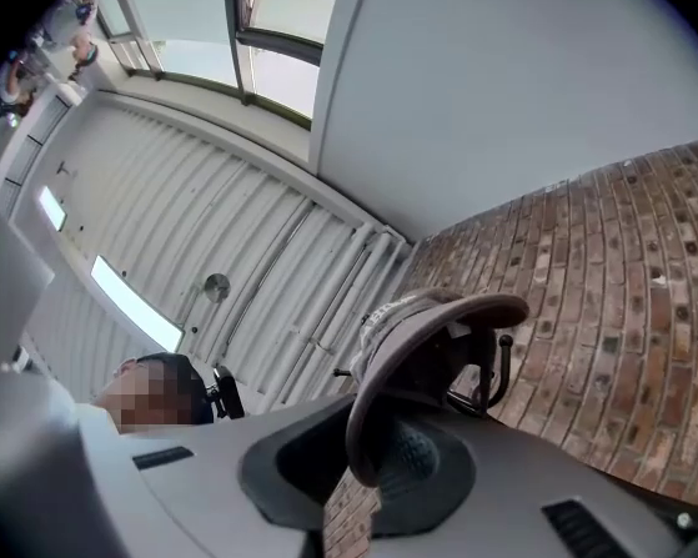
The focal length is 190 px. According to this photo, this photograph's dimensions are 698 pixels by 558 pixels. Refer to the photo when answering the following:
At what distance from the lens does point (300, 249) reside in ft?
5.50

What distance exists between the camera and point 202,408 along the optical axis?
244 mm

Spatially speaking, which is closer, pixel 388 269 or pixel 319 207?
pixel 388 269

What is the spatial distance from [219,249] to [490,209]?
2.02 metres

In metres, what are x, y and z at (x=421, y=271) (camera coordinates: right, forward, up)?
(0.484, 1.221, 0.056)

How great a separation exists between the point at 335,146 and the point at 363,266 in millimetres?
851

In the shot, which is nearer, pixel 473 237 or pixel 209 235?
pixel 473 237

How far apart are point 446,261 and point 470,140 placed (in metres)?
0.63

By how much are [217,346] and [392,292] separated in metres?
1.57

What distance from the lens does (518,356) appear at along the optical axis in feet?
1.24

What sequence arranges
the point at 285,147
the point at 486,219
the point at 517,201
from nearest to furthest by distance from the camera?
1. the point at 517,201
2. the point at 486,219
3. the point at 285,147

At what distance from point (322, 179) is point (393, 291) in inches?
44.72

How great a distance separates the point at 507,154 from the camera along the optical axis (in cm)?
58.2

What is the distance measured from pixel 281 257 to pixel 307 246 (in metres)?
0.25

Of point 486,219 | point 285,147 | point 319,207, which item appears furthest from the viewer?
point 319,207

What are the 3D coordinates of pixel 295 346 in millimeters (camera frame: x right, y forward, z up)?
(-376, 1240, -459)

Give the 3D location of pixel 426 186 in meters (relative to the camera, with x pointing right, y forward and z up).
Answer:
(0.454, 1.045, 0.567)

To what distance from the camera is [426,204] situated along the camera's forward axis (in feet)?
3.85

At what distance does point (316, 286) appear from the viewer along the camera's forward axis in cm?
166.9

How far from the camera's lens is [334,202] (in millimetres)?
1574

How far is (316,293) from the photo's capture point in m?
1.66

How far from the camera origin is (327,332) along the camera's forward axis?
127.8 centimetres
